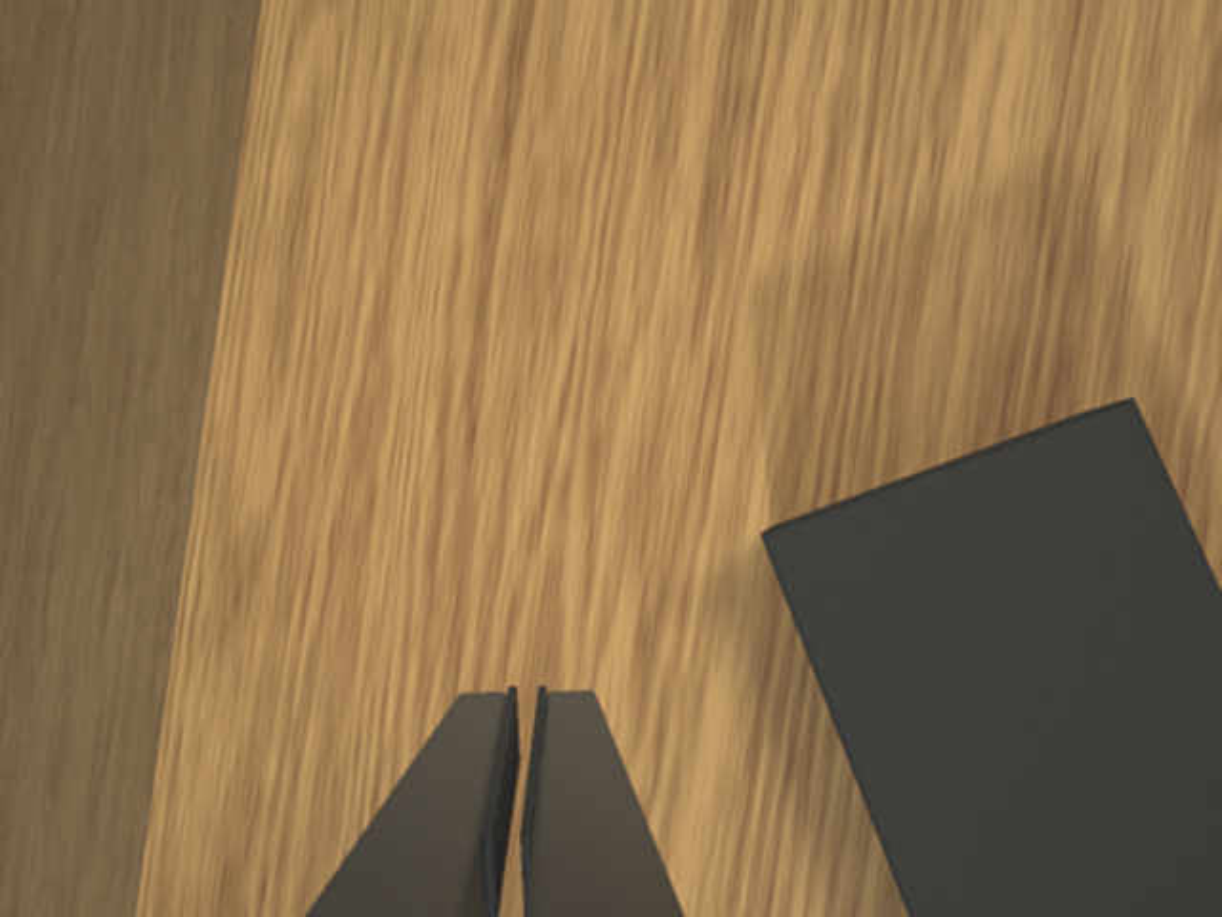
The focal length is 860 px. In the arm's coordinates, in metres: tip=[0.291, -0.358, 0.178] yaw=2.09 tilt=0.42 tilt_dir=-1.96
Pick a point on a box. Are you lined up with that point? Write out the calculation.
Box: at (1024, 675)
Going straight down, the gripper lands at: (674, 609)
Gap right in the picture ≈ 0.070 m
Gap up in the picture ≈ -0.006 m
Picture right, in the arm's axes = (cos(yaw), sin(yaw)) = (cos(2.09), sin(2.09)) = (-0.496, 0.868)
Picture up, in the arm's axes = (-sin(yaw), cos(yaw)) = (-0.868, -0.496)
Move = gap right × picture right + gap up × picture up = 0.070 × (-0.496, 0.868) + (-0.006) × (-0.868, -0.496) = (-0.030, 0.064) m
Target = tip + move = (0.291, -0.358) + (-0.030, 0.064) = (0.261, -0.294) m
Length of the move = √((-0.030)² + 0.064²) = 0.071 m
Lined up (within 0.02 m)? 0.071 ≥ 0.02, so no
